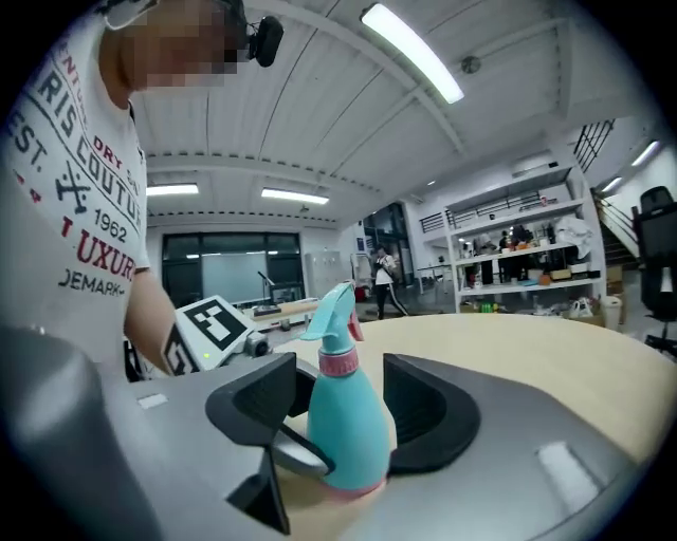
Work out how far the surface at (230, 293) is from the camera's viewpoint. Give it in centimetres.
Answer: 343.0 centimetres
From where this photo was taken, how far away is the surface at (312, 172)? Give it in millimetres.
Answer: 2366 millimetres
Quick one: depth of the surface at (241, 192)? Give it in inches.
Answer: 100.1 inches
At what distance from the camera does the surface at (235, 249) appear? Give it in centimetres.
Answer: 357.5 centimetres
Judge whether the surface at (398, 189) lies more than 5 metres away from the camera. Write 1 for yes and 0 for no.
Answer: 0
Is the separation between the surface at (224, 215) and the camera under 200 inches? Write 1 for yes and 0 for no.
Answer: 1
